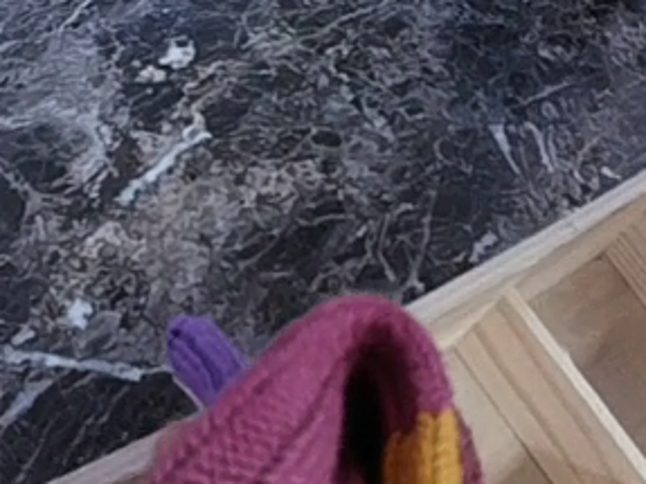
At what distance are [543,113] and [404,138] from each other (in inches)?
2.66

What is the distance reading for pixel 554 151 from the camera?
29.8cm

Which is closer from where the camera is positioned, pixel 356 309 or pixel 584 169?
pixel 356 309

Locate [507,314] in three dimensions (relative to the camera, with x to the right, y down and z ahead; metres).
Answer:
(0.051, 0.020, 0.212)

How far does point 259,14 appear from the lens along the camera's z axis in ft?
0.98

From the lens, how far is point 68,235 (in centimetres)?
23.2

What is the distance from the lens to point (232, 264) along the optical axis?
0.791ft

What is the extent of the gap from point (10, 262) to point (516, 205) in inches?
6.96

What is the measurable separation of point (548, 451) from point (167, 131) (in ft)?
0.53

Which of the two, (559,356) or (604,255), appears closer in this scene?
(559,356)

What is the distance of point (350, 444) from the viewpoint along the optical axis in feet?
0.24

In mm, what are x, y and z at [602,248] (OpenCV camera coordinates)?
(98, 3, 260)

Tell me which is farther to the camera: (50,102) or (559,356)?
(50,102)

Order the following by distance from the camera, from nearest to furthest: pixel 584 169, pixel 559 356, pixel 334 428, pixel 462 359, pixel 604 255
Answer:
pixel 334 428 → pixel 559 356 → pixel 462 359 → pixel 604 255 → pixel 584 169

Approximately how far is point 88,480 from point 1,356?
7.4 cm

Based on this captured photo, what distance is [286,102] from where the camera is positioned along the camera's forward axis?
11.00 inches

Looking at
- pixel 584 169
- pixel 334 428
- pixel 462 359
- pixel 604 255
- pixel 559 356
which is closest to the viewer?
pixel 334 428

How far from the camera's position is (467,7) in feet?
1.08

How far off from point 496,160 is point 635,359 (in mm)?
91

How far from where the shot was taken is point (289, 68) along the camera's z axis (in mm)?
288

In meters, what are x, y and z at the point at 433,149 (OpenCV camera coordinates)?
(0.041, -0.034, 0.283)

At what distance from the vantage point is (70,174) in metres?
0.24

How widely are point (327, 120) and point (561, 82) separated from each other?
0.11m
